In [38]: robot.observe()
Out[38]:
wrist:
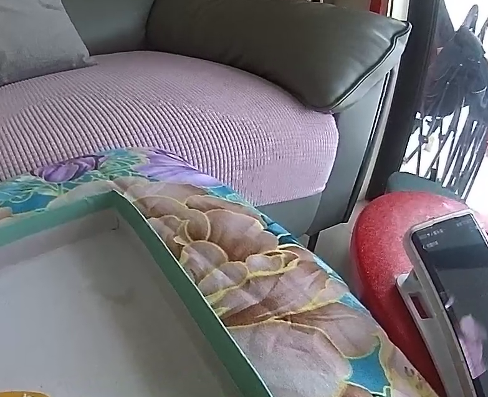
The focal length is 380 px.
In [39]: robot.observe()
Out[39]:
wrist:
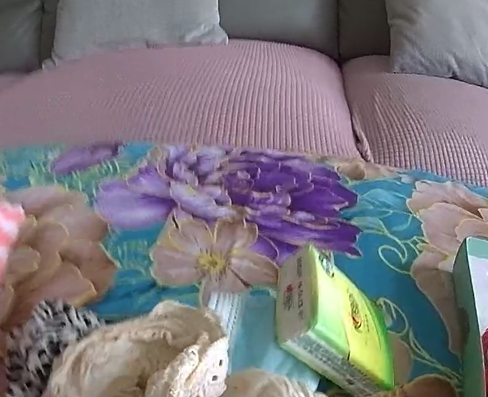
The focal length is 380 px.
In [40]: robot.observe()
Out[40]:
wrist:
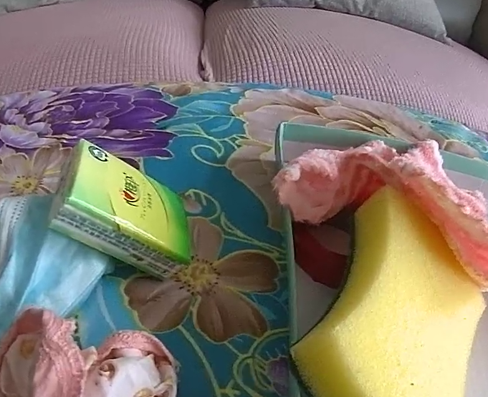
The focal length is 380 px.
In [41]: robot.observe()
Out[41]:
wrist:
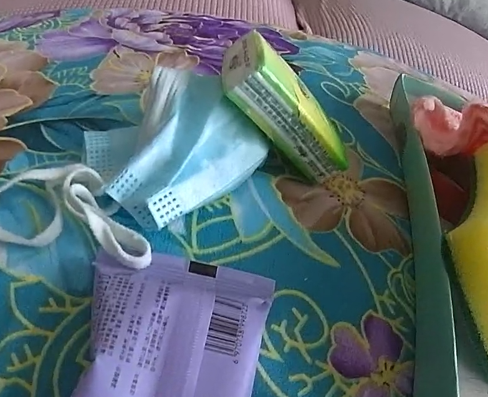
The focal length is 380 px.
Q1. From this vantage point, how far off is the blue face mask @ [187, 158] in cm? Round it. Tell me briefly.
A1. Approximately 14 centimetres.

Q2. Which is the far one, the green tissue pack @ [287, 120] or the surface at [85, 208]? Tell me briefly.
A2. The green tissue pack @ [287, 120] lies farther out.

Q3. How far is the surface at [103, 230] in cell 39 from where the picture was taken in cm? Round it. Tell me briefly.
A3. That's 26 centimetres.

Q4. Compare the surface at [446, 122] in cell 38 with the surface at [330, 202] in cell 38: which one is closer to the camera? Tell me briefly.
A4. Pretty sure it's the surface at [330, 202] in cell 38.

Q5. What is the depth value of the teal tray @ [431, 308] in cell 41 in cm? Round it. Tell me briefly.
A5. Depth: 13 centimetres.

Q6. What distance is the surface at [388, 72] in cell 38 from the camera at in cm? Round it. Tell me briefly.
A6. 71 centimetres.

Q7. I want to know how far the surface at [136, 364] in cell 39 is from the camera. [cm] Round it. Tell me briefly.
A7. Around 12 centimetres.

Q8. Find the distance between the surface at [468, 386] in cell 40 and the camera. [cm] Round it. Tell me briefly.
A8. The camera is 15 centimetres from the surface at [468, 386] in cell 40.

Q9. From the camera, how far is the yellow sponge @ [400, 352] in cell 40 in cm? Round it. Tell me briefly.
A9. Roughly 12 centimetres from the viewpoint.

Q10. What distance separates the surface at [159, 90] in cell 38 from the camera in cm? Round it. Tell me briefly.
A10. It's about 56 centimetres away.

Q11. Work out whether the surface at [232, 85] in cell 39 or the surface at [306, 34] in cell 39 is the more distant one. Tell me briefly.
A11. the surface at [306, 34] in cell 39

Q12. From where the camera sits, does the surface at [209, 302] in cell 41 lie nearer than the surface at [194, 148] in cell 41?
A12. Yep

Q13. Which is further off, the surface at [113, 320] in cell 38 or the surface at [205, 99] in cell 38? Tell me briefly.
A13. The surface at [205, 99] in cell 38 is the farther one.

